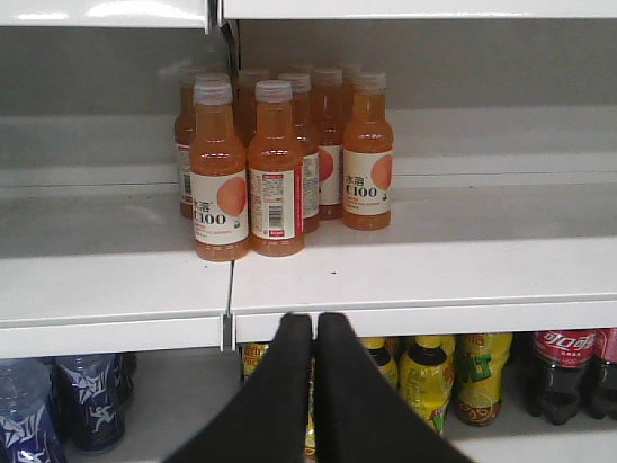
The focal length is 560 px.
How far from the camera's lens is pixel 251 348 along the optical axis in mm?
714

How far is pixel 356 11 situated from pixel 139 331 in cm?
35.2

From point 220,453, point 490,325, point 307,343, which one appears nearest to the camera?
point 220,453

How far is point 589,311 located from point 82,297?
0.518m

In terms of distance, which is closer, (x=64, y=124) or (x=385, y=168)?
(x=385, y=168)

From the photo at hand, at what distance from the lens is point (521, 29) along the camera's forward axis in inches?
31.46

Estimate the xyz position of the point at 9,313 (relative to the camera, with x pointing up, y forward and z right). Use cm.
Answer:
(-7.9, 54.5, -28.6)

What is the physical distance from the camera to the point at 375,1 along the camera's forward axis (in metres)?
0.432

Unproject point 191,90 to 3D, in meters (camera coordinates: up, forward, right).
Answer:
(0.175, 0.691, -0.145)

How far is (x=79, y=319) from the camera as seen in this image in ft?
1.767

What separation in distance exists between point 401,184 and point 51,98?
526 mm

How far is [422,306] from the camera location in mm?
563

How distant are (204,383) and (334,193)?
39.3 centimetres

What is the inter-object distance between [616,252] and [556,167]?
25.4 centimetres

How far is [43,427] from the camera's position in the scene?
0.675 m

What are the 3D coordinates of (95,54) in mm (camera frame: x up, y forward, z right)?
(243, 767, -293)

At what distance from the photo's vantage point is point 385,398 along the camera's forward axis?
0.084m

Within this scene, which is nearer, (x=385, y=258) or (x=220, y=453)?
(x=220, y=453)

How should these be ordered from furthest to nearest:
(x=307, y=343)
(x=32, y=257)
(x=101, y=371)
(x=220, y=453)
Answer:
(x=101, y=371)
(x=32, y=257)
(x=307, y=343)
(x=220, y=453)

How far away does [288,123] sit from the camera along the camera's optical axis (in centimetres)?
61.1

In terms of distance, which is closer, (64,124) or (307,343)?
(307,343)

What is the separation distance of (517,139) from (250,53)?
42.9 cm

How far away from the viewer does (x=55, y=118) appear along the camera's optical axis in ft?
2.612
